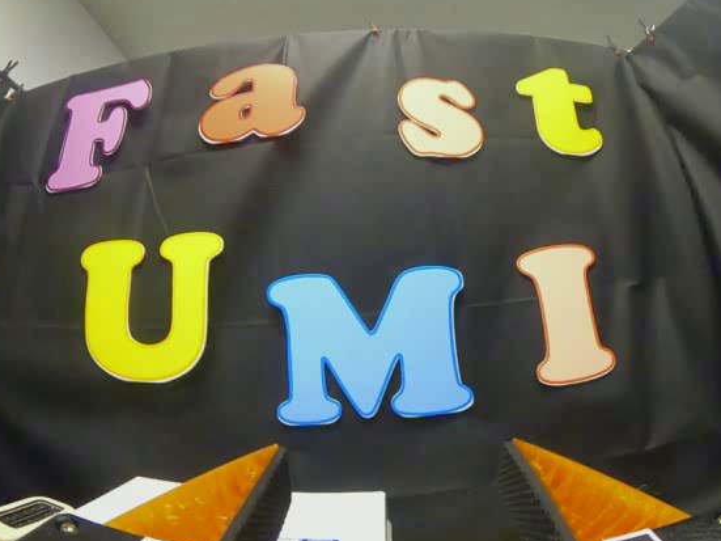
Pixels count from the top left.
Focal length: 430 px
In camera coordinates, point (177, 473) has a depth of 25.1 in.
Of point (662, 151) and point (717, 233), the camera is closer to point (717, 233).
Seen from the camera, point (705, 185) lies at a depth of 25.9 in.
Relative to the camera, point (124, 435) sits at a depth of 25.3 in.
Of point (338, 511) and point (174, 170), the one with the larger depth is point (174, 170).
